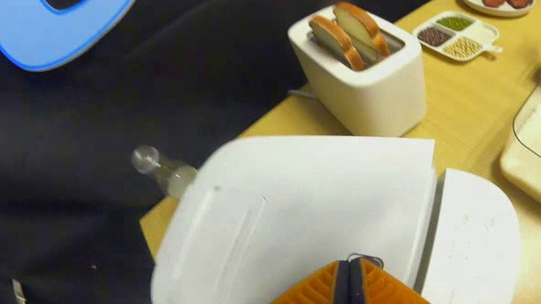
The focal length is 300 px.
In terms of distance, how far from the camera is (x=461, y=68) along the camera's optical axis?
451 millimetres

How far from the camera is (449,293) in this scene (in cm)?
12.5

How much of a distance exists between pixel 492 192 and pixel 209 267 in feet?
0.702

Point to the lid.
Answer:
(298,204)

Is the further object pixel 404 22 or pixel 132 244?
pixel 132 244

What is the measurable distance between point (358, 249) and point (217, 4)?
1.639 feet

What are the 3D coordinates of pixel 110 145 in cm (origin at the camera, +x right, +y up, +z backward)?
(-32.1, 0.9, -51.8)

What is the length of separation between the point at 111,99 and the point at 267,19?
348 mm

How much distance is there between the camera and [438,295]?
12.7 cm

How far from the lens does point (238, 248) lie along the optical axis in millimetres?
201

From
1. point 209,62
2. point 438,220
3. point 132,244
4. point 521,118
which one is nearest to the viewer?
point 438,220

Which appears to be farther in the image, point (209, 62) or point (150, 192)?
point (150, 192)

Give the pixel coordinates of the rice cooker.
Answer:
(344, 221)

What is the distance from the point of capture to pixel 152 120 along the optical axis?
54.2cm

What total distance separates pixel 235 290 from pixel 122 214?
0.558m

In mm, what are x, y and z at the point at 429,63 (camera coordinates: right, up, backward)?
(308, 201, -489)

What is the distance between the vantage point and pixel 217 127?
2.089ft

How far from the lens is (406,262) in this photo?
14.7 cm

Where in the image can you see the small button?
(362, 256)

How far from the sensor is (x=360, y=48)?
0.367 meters
